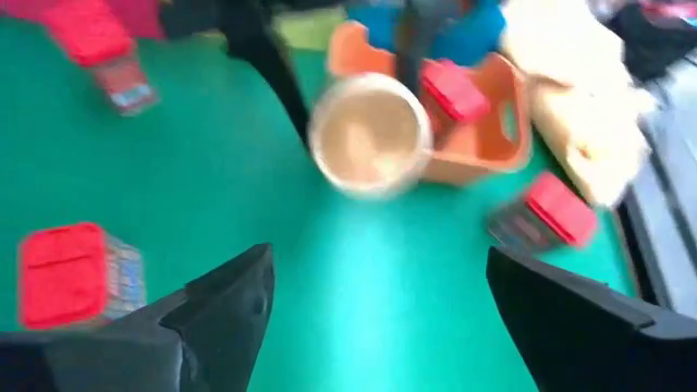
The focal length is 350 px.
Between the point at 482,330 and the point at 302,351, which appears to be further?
the point at 482,330

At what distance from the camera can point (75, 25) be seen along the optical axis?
29.2 centimetres

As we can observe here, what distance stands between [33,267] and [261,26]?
210 mm

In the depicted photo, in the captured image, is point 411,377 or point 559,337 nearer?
point 559,337

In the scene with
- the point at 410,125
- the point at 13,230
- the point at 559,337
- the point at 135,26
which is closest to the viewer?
the point at 559,337

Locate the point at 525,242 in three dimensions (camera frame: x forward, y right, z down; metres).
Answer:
(0.361, 0.177, 0.046)

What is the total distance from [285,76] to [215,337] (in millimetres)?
155

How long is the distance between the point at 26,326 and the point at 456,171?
348 millimetres

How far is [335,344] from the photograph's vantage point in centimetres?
32.2

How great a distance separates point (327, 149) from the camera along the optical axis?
17.1 cm

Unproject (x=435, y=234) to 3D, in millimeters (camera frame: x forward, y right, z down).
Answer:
(380, 87, 39)

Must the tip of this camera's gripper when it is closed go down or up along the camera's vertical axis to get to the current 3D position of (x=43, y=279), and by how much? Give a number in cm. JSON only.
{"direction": "down", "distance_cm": 3.3}

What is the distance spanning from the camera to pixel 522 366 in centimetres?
34.8

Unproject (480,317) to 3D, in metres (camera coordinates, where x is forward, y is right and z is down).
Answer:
(0.357, 0.129, 0.122)

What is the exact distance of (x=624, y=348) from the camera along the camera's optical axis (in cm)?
5.9

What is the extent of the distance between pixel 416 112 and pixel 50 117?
378mm

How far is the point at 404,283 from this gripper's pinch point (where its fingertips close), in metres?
0.26

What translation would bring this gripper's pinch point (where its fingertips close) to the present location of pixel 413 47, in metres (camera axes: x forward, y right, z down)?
(0.083, 0.022, -0.101)

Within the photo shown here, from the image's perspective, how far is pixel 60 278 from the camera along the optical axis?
22.1 cm

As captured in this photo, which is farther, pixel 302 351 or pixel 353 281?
pixel 353 281

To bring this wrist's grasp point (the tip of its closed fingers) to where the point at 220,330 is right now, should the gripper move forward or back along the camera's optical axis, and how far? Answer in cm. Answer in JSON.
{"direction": "back", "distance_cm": 3.9}

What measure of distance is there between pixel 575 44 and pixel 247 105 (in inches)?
16.14

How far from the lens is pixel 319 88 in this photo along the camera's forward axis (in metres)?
0.42

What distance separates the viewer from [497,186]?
0.42m

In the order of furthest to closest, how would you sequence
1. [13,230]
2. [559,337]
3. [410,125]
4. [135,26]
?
[135,26]
[13,230]
[410,125]
[559,337]

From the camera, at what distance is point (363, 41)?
14.92 inches
